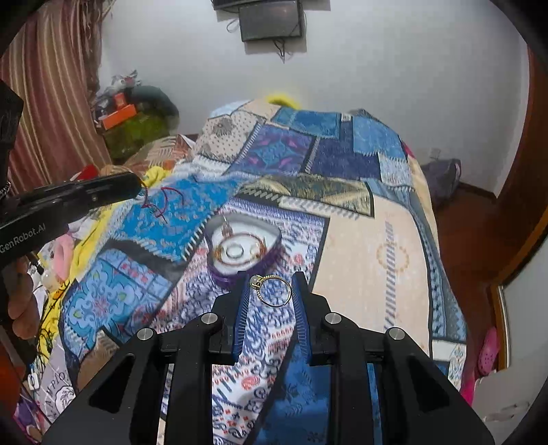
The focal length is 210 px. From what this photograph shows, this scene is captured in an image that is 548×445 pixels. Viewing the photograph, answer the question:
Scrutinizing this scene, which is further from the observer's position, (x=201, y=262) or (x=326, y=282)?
(x=201, y=262)

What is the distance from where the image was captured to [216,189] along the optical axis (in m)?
0.43

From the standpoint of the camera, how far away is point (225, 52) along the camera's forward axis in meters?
1.10

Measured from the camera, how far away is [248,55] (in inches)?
43.15

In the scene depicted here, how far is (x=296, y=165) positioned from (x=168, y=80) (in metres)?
1.61

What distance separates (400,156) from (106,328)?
0.81 metres

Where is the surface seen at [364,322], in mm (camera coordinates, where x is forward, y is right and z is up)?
(198, 107, -106)

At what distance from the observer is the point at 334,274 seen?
0.821ft

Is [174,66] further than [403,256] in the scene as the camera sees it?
Yes

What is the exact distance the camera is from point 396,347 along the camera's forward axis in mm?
55

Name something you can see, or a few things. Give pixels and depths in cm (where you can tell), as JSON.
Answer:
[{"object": "red cord", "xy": [166, 201]}, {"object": "thin gold ring", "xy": [274, 291]}, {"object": "jewelry box", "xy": [244, 248], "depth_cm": 25.8}]

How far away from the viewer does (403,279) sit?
0.762 feet

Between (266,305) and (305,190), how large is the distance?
0.22 meters

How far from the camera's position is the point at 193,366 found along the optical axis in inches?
2.10

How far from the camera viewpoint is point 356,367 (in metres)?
0.05

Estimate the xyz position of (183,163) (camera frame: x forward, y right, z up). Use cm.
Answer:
(63.8, -27.7, 20.7)

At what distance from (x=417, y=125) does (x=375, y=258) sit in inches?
56.92

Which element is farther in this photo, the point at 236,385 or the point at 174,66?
the point at 174,66
